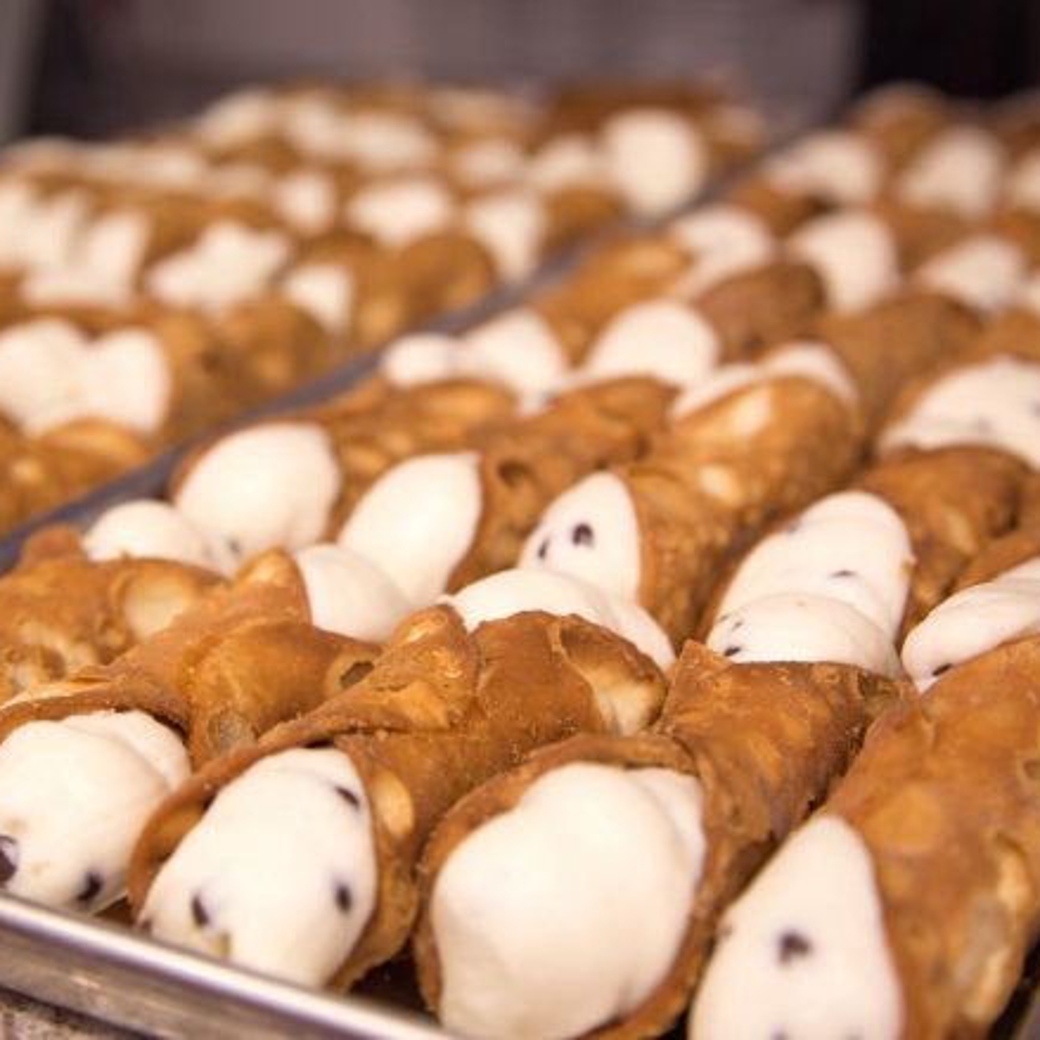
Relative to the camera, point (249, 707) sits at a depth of 45.9cm.
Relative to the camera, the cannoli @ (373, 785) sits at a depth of 42.3cm.
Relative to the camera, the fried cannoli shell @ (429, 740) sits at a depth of 43.7cm.
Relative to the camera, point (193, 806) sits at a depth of 42.3cm.
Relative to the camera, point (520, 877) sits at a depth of 39.8cm.
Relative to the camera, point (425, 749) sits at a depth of 43.4cm.
